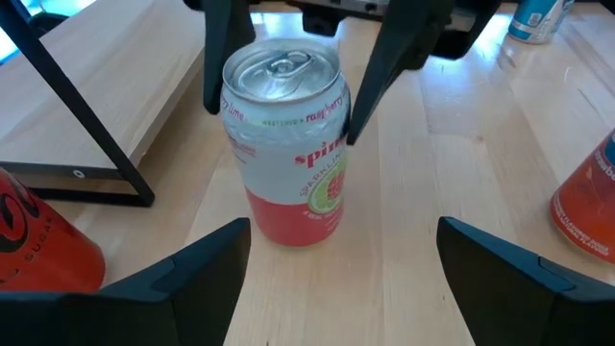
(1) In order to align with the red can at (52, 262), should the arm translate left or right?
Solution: left
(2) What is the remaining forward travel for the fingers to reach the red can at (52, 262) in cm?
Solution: 3.9 cm
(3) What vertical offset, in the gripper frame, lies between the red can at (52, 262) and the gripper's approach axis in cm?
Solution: down 4.3 cm
